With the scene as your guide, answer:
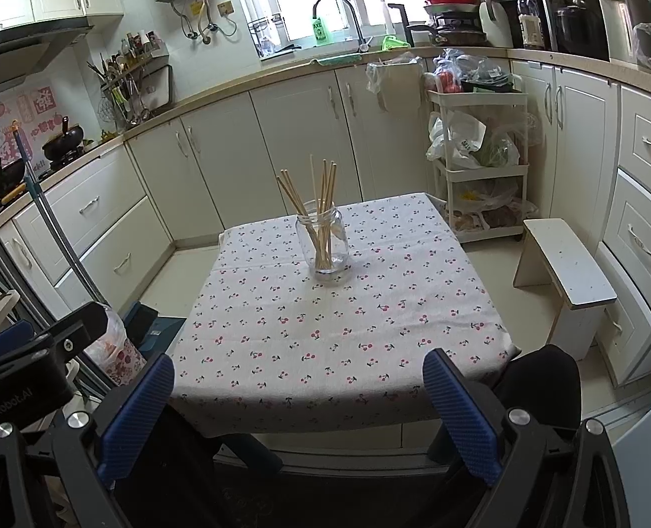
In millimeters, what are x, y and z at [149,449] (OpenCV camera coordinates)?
(-240, 261, 319)

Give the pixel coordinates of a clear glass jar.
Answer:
(323, 247)

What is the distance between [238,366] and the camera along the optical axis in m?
0.414

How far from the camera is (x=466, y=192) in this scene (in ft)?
3.638

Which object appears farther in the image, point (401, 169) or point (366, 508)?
point (401, 169)

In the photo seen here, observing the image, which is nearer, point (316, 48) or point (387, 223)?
point (387, 223)

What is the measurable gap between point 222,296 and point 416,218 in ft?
1.416

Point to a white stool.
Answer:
[567,275]

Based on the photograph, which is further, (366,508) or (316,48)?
(316,48)

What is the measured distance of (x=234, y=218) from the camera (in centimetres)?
155.1

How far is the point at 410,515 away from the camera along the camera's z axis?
0.491m

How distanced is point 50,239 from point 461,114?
1624mm

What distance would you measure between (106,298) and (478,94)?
1698 mm

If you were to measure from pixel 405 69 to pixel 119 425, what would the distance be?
1.168 m

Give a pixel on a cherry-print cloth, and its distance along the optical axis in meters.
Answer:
(297, 325), 0.467 meters

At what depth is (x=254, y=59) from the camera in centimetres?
147.6

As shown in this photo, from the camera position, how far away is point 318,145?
4.141 ft

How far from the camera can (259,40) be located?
55.95 inches

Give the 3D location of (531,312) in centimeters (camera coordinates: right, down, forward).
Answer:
(69.4, 15.6, 85.2)

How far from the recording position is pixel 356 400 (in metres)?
0.349
